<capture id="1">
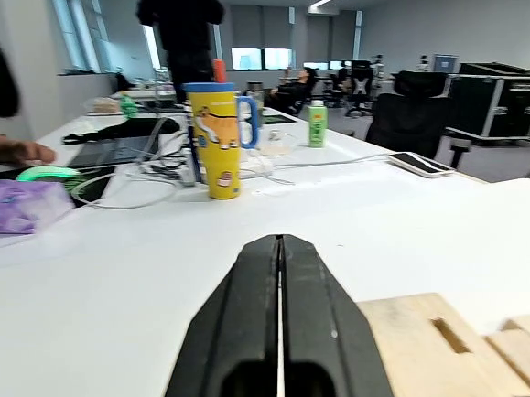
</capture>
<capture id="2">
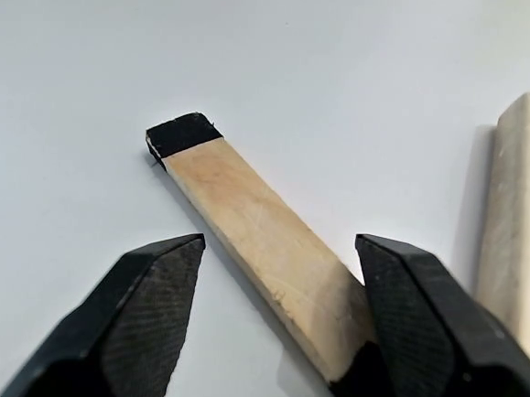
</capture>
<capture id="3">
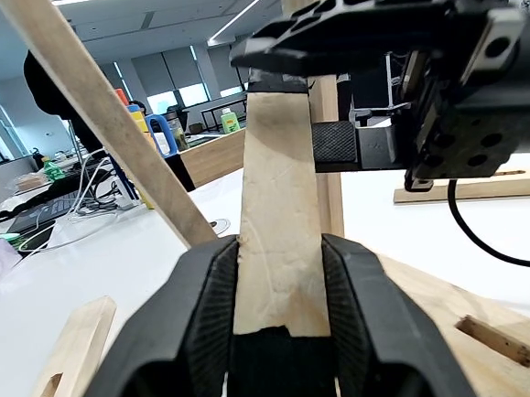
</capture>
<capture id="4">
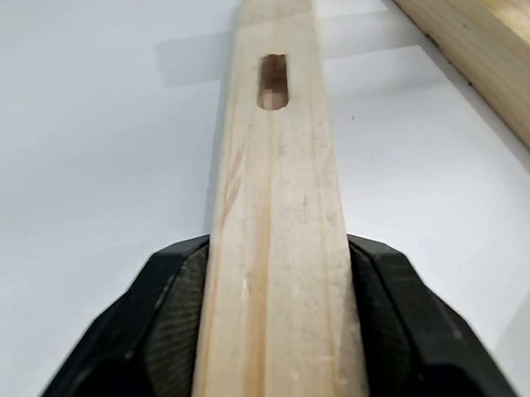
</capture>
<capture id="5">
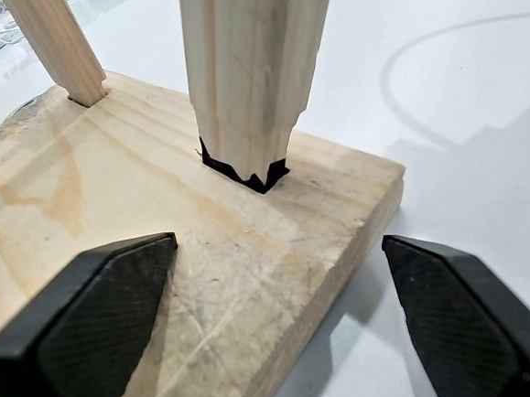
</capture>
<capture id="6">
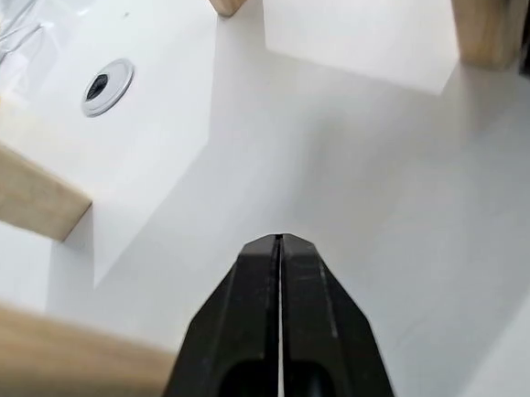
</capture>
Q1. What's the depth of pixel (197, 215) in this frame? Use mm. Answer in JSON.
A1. {"result_mm": 145}

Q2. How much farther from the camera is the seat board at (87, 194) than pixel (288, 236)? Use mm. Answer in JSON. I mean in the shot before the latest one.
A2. {"result_mm": 41}

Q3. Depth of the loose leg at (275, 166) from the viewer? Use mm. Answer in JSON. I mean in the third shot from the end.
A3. {"result_mm": 99}

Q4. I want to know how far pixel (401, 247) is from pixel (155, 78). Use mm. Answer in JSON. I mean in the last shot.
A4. {"result_mm": 210}

